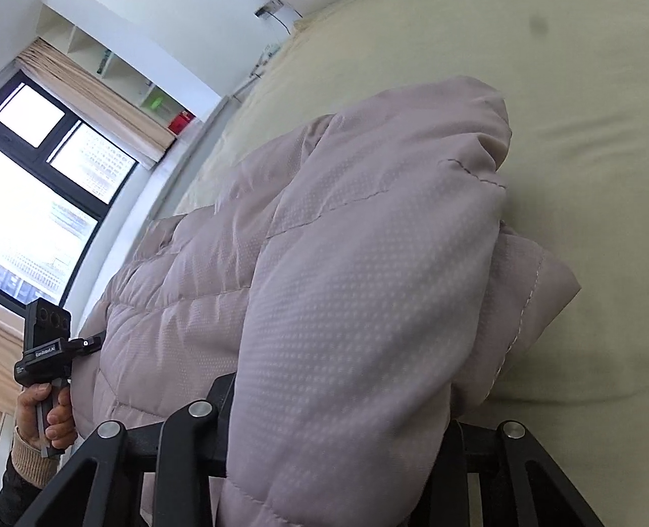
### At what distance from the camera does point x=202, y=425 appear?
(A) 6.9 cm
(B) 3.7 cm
(A) 6.9 cm

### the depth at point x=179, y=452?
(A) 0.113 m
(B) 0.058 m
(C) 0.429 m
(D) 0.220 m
(B) 0.058 m

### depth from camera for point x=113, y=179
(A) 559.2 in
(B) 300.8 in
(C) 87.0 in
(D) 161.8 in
(C) 87.0 in

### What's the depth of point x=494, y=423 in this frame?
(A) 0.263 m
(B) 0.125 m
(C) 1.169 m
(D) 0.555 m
(B) 0.125 m

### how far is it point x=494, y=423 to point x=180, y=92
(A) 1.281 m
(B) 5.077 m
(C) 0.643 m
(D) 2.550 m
(D) 2.550 m

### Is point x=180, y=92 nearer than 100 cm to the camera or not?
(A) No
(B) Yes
(A) No

